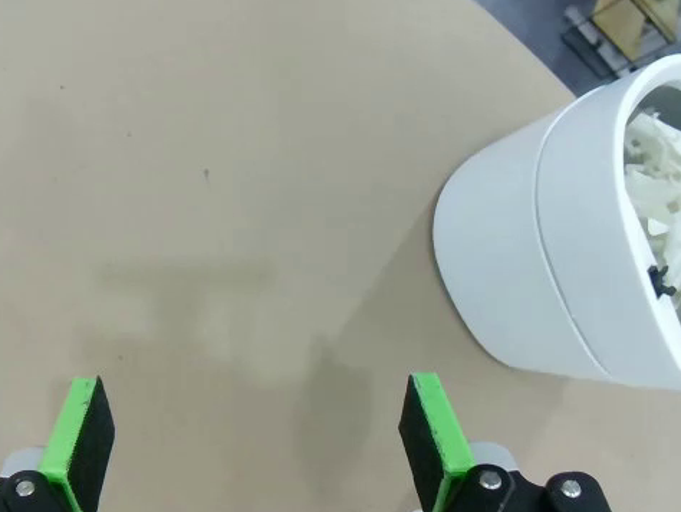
Figure out whether point [6, 76] or point [677, 243] is nearer the camera. -> Point [677, 243]
How far does the white round bin near [532, 268] sit from point [6, 76]? -> 264 millimetres
Taking depth into account, what's the distance between point [611, 168] and point [619, 48]? -> 1627 millimetres
Depth of point [619, 48] minus depth of point [201, 396]? -> 1181 millimetres
Along the viewing direction, how far away is the white round bin near [532, 268]? -> 203 millimetres
Please compare point [611, 168] and point [334, 327] and say which is nearer to the camera. -> Point [611, 168]
Quick one: depth of point [542, 138]? -> 197 millimetres
How much is the distance from point [677, 243] to point [201, 396]? -> 217 millimetres
